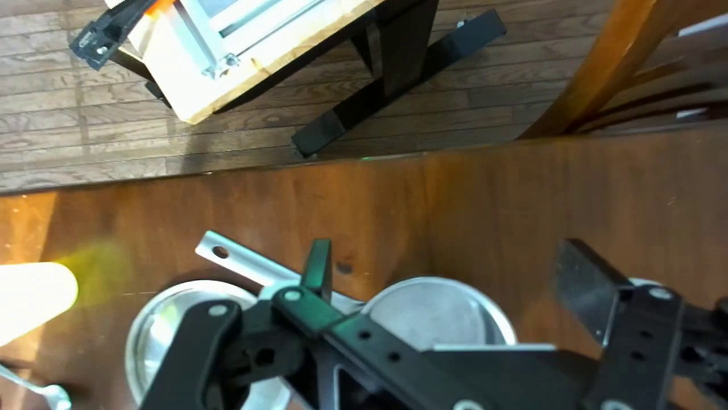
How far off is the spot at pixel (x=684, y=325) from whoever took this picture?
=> 11.0 centimeters
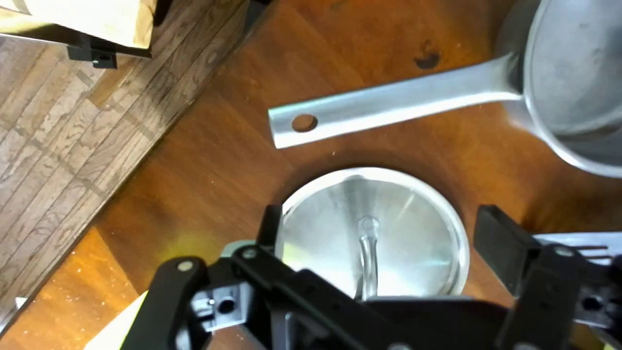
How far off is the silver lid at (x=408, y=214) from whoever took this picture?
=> 32.5 centimeters
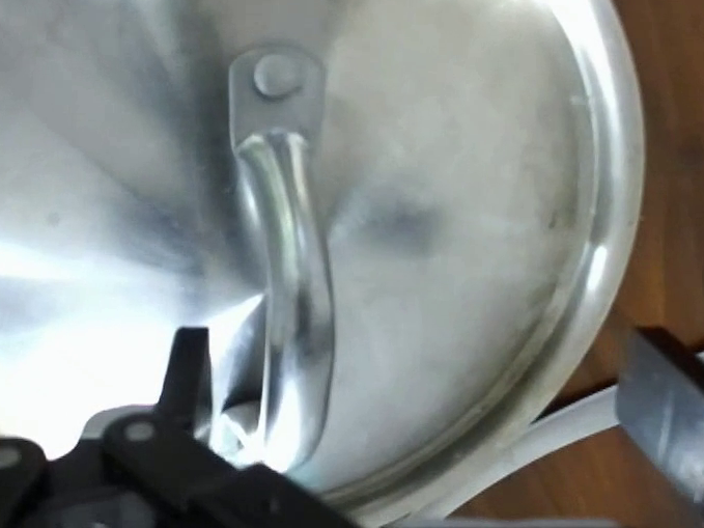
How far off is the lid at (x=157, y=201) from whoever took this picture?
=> 16.6 centimeters
